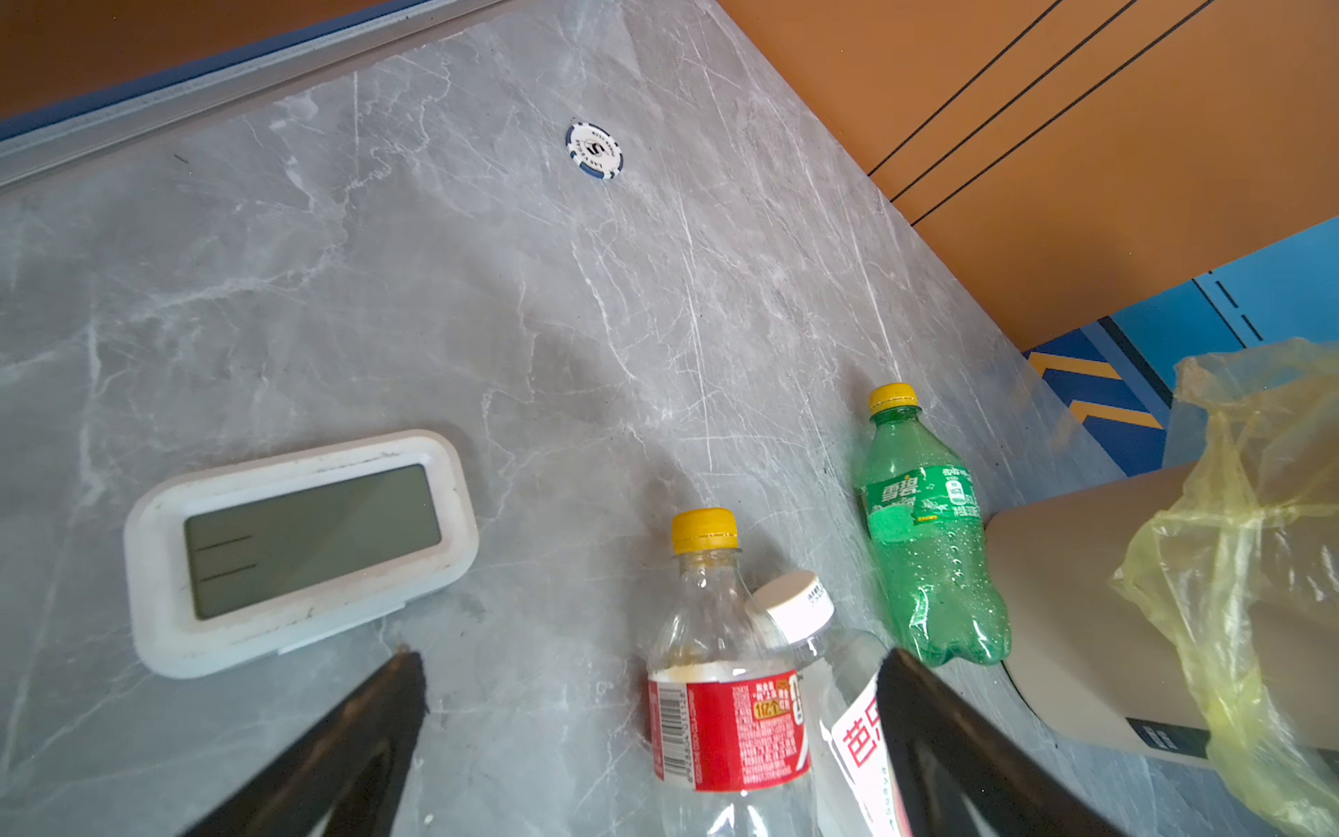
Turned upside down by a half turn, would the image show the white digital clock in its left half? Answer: No.
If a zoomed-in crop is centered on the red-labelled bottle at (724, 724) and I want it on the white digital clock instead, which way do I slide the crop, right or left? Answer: Left.
